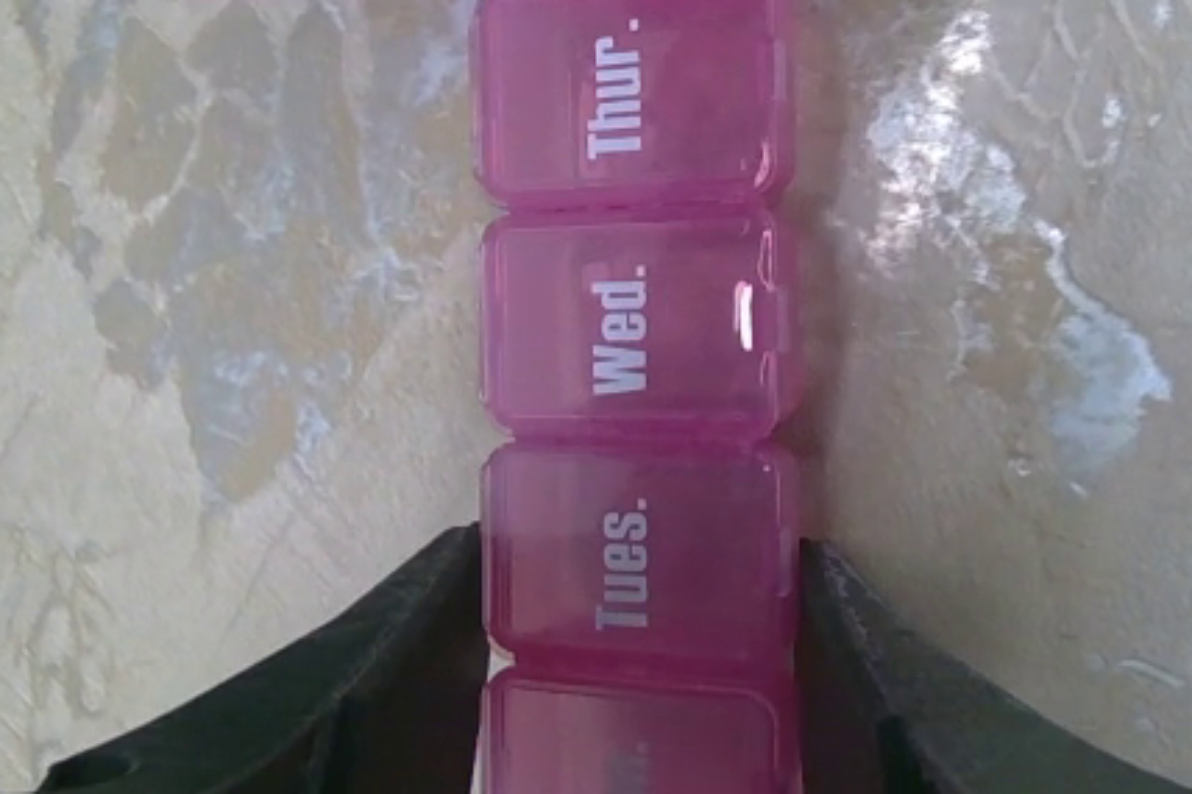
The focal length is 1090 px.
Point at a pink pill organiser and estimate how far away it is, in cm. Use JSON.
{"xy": [633, 558], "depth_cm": 13.1}
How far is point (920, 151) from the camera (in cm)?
14.1
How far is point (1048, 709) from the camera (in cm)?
14.4
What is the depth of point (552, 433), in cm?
13.6
